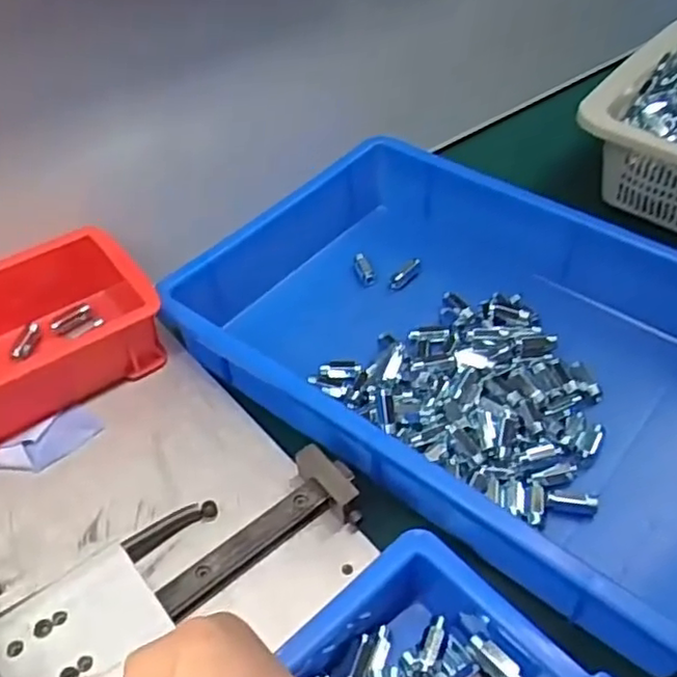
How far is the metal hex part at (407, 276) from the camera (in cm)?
52.7
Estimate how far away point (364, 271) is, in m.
0.53
